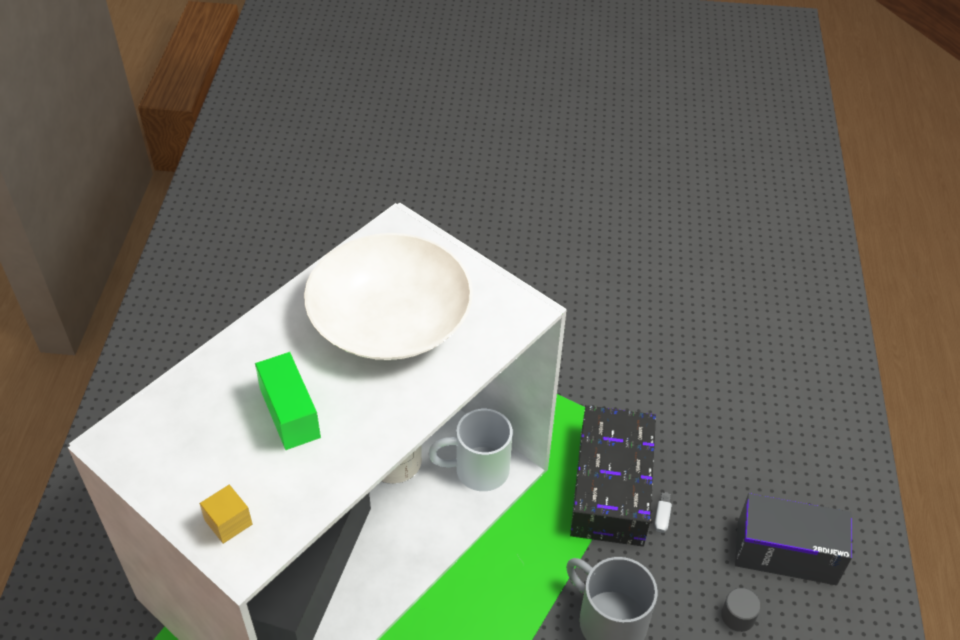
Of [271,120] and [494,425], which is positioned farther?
[271,120]

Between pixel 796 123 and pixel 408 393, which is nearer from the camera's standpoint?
pixel 408 393

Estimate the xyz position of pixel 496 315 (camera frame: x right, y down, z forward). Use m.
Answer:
(0.018, -0.005, 1.256)

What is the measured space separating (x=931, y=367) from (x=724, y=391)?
1.380 metres

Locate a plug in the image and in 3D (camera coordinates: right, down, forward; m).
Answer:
(663,513), at (0.238, 0.251, 1.459)

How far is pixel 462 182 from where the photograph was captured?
6.181ft

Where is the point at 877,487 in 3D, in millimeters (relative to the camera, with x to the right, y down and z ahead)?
(533, 224, 1506)

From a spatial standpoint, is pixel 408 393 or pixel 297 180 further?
pixel 297 180

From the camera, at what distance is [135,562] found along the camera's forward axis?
124.3cm

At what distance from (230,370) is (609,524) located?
1.701ft

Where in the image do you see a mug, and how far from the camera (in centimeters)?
[615,598], 138.8 centimeters

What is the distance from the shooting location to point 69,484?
58.48 inches

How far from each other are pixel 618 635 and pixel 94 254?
6.351ft

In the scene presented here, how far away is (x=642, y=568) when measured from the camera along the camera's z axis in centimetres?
132.6

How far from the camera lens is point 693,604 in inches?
54.70

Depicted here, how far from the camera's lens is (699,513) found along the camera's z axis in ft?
4.837

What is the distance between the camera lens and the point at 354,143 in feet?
6.378

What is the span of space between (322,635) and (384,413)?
0.344 metres

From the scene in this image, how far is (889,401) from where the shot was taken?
2689 millimetres
